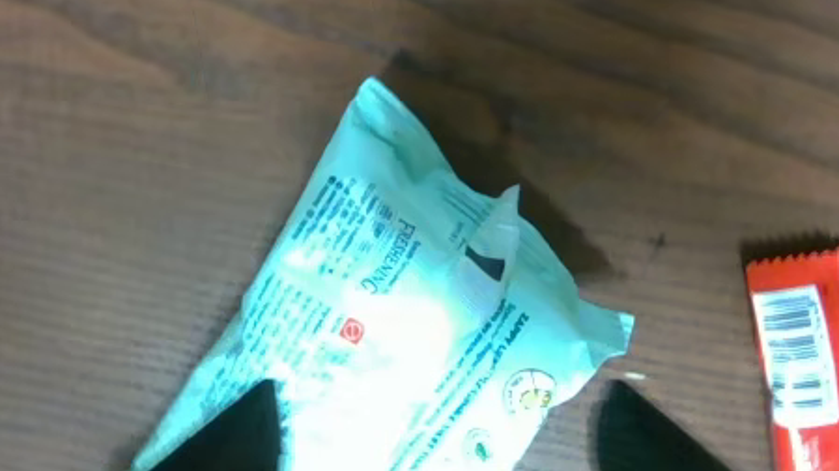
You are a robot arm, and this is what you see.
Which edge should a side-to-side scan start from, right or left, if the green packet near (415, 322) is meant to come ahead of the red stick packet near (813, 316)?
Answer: left
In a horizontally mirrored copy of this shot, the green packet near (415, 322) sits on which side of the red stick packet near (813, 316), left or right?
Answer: right
